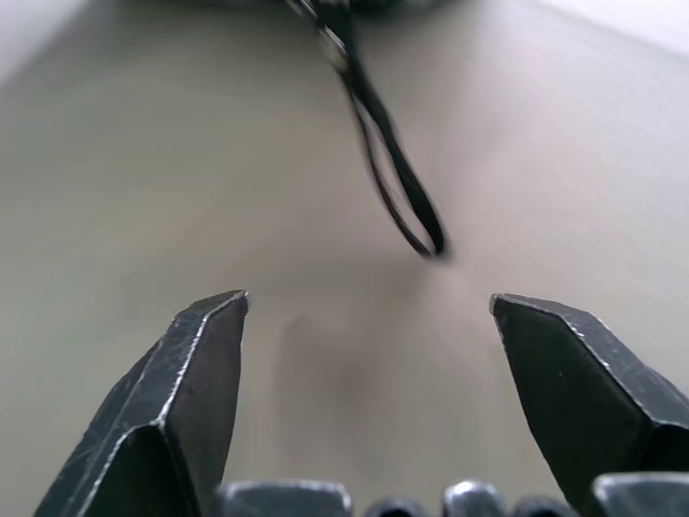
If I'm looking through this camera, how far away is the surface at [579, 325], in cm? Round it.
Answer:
7 centimeters
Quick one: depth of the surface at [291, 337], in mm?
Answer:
112 millimeters
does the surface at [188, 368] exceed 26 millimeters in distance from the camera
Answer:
yes
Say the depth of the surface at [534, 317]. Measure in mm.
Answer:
84 millimeters
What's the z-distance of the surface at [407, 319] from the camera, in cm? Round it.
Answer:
11 centimeters
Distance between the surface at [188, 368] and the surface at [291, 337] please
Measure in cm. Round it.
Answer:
5 centimeters
